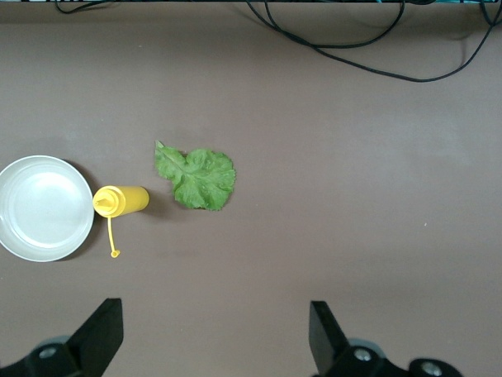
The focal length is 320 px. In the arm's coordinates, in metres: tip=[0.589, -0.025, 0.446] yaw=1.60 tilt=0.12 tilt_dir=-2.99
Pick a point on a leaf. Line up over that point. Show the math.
Leaf: at (201, 177)
Going straight down, the gripper lands at: (236, 224)
Gap right in the image ≈ -0.062 m
Gap up in the image ≈ 0.090 m
Image right, in the arm's axes = (cos(yaw), sin(yaw)) = (cos(1.60), sin(1.60)) = (-0.029, 1.000)
Image up, in the arm's axes = (-sin(yaw), cos(yaw)) = (-1.000, -0.029)
Move = gap right × image right + gap up × image up = -0.062 × (-0.029, 1.000) + 0.090 × (-1.000, -0.029) = (-0.088, -0.065) m
Goal = tip + move = (0.589, -0.025) + (-0.088, -0.065) = (0.501, -0.090) m
Length of the move = √((-0.088)² + (-0.065)²) = 0.109 m
Already lined up (within 0.02 m)? 0.109 ≥ 0.02, so no
